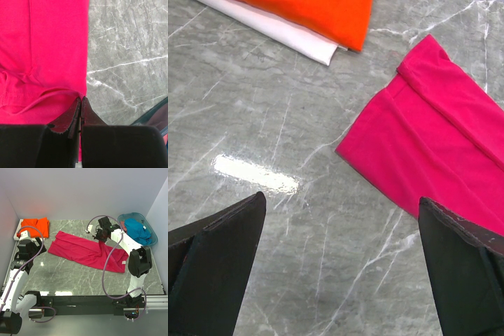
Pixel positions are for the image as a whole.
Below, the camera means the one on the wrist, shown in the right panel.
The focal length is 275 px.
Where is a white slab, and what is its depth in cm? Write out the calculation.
Location: (293, 36)
Edge pixels: (262, 34), (272, 14)
Apparent span = √((272 - 262)² + (34 - 14)²) = 22 px
Real span ≈ 2.6 cm
Distance from the camera = focal length × real span / apparent span = 275 × 2.6 / 22 = 32.5 cm
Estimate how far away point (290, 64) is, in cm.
35.4
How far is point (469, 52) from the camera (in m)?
0.439
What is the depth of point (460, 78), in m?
0.407
